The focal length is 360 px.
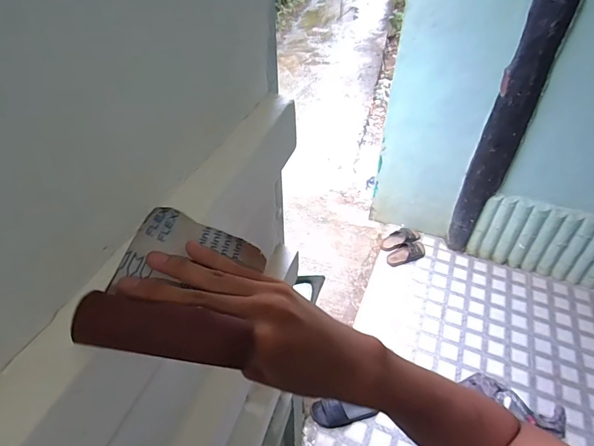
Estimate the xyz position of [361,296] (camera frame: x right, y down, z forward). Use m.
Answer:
(0.347, 0.396, 1.971)

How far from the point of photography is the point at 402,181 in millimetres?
2080

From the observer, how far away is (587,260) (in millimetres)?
1885

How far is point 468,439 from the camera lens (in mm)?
334

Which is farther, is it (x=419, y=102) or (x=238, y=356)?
(x=419, y=102)

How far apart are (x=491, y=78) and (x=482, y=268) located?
1.102m

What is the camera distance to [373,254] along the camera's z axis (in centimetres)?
217.4

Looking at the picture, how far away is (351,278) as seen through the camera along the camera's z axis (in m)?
2.052

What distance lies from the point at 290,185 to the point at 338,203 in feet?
1.412

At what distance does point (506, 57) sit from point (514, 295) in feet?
4.034

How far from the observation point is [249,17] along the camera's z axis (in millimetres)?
378

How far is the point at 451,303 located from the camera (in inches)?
75.49

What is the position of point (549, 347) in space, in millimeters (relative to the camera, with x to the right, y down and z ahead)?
(1199, 592, 1730)

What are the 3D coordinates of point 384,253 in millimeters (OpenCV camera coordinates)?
(514, 183, 2147)

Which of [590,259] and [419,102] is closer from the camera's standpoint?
[419,102]

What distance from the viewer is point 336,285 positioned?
2.012m

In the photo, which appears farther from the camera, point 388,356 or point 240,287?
point 388,356

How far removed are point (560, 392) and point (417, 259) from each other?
0.866 meters

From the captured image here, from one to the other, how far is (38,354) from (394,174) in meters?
2.012

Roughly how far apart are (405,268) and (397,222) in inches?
13.01

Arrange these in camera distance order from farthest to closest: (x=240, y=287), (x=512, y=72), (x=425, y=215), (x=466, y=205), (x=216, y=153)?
(x=425, y=215) > (x=466, y=205) > (x=512, y=72) > (x=216, y=153) > (x=240, y=287)

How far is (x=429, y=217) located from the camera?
2.167 m

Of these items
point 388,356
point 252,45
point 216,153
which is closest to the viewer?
point 388,356
